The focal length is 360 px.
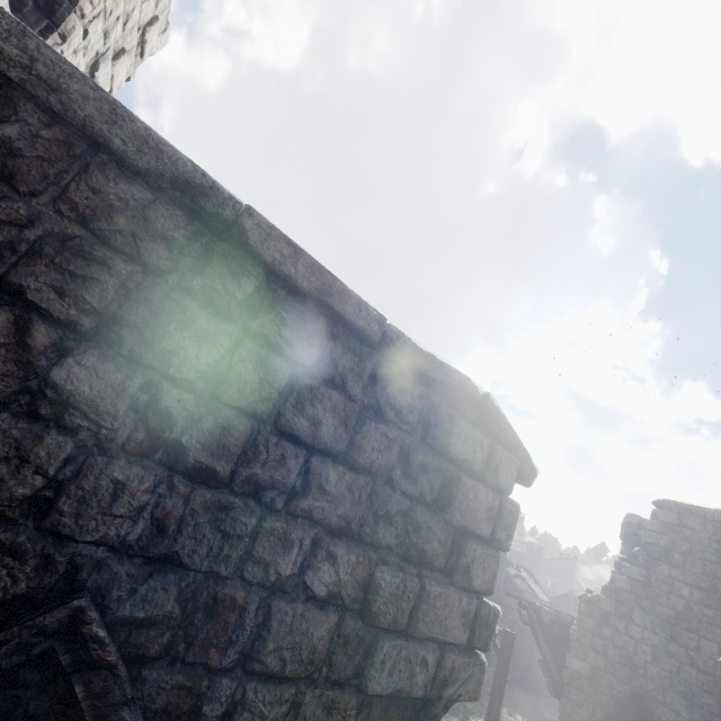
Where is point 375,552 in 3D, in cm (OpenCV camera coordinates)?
(11, 136, 255)

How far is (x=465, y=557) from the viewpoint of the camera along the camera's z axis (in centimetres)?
300

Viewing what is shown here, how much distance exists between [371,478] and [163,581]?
1.33 m

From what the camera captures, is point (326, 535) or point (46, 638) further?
point (326, 535)

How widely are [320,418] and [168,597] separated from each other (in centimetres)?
121

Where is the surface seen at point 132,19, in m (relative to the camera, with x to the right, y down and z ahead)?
(-3.27, -4.88, 5.16)

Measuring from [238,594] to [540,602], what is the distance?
4084 cm

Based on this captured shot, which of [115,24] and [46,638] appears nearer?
[46,638]

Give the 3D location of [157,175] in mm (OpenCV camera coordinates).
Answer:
(-1060, -966, 1880)

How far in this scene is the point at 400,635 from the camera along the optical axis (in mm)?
2617

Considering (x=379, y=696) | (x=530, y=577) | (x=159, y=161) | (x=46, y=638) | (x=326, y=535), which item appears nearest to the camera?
(x=46, y=638)

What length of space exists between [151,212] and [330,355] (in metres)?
1.28

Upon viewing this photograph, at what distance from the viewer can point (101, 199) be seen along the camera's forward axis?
1757mm

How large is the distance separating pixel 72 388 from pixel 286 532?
1.37 m

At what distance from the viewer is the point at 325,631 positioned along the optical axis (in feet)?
7.49

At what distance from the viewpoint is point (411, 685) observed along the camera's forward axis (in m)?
2.59

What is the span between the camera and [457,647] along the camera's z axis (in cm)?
295

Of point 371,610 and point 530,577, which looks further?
point 530,577

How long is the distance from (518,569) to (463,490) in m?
38.3

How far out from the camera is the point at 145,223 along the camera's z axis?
1858mm

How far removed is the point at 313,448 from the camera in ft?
7.62

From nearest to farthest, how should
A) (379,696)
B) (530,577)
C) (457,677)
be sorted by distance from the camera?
(379,696)
(457,677)
(530,577)

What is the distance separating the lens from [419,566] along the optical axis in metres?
2.77
